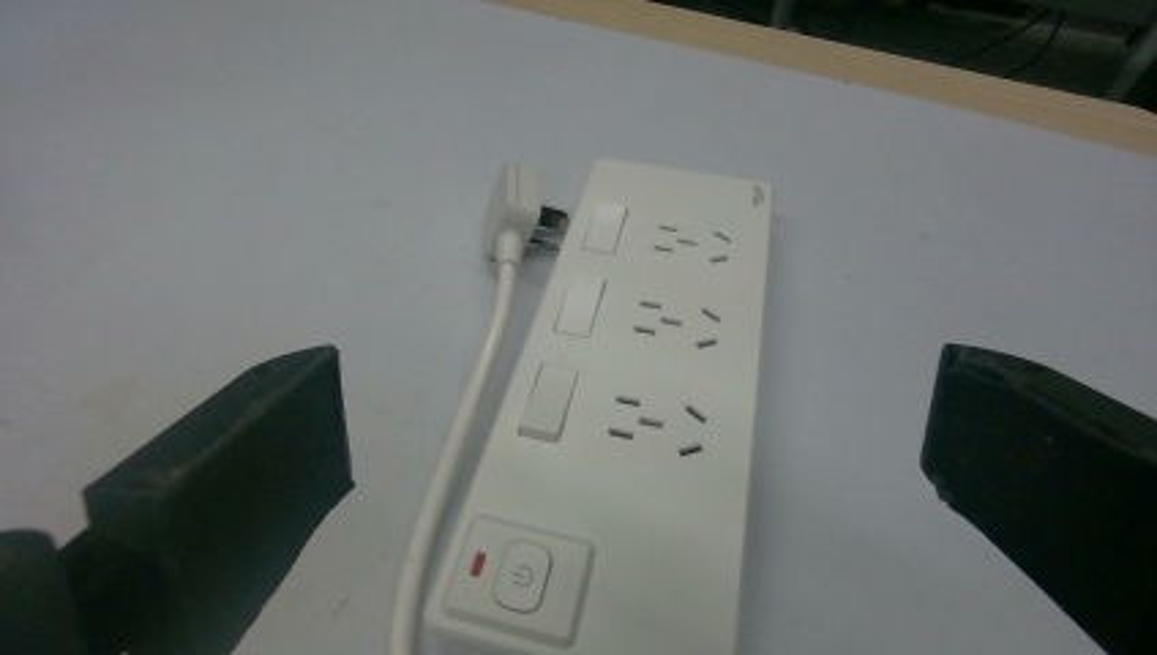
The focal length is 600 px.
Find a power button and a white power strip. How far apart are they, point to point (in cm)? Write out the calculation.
Power button: at (525, 566), depth ≈ 16.9 cm
White power strip: at (593, 566), depth ≈ 17.1 cm
Offset in the image plane ≈ 2.0 cm
Depth offset = 17.1 - 16.9 = 0.2 cm
Total distance = √(offset in the image plane² + depth offset²) = √(2.0² + 0.2²) = 2.0 cm
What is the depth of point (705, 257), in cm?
24.5
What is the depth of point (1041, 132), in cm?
33.6
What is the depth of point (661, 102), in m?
0.359
